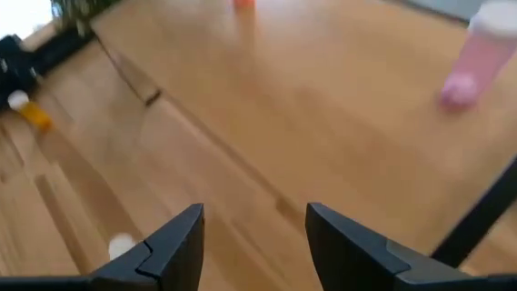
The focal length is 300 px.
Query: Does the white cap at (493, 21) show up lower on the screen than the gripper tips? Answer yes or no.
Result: No.
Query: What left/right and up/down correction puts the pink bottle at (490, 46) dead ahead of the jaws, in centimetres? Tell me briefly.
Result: Roughly 12.5 centimetres right and 5.9 centimetres up.
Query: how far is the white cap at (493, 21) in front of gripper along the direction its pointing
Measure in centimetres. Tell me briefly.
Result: 6.7 centimetres along the approach axis.
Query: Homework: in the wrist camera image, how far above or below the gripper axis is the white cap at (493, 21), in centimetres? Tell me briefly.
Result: 7.1 centimetres up in the tool frame.
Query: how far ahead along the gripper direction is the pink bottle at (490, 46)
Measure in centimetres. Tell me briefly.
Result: Estimated 6.9 centimetres.
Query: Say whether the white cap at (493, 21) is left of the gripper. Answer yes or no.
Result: no
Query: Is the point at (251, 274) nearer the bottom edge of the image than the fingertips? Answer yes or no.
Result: Yes.
